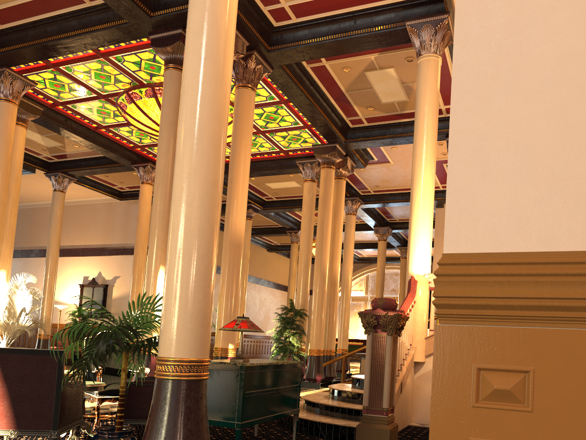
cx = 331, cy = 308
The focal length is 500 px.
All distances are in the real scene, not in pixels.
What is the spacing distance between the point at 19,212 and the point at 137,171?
10379 mm

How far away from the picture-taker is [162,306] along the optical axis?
3447 millimetres

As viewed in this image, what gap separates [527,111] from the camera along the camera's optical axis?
137cm

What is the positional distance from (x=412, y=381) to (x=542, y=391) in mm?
5856

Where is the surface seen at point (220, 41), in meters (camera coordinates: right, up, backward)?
(-0.83, 1.90, -3.54)

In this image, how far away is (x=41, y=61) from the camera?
31.0ft

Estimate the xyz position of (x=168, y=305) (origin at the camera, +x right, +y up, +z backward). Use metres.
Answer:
(-1.12, 0.02, -3.40)

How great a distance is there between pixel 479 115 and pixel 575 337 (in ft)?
2.21

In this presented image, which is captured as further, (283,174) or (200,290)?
(283,174)

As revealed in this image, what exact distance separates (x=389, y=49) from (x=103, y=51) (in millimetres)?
5203

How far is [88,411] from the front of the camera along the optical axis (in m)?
6.67

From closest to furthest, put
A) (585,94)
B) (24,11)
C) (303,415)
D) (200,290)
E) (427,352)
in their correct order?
(585,94) < (200,290) < (303,415) < (427,352) < (24,11)

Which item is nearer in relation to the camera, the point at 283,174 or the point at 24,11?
the point at 24,11

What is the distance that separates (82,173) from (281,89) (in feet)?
28.9

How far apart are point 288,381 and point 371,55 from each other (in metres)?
6.47

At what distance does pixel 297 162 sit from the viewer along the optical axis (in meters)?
13.3

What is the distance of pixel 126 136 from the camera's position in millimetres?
12982

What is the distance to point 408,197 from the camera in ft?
54.3

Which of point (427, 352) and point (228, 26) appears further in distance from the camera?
point (427, 352)

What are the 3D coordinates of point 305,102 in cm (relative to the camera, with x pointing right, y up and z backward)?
(-60, 416, -1007)

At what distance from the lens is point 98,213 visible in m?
19.5

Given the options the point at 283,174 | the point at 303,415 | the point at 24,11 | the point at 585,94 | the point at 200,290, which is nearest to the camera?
the point at 585,94

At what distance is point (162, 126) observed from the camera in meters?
7.95
